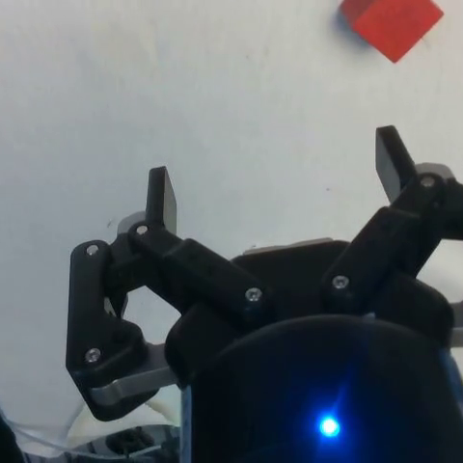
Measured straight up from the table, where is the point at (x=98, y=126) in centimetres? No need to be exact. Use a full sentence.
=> Relative to the table, the height of the point at (x=98, y=126) is 0 cm.
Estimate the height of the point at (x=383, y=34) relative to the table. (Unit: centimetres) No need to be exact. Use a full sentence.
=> Relative to the table, the height of the point at (x=383, y=34) is 5 cm.
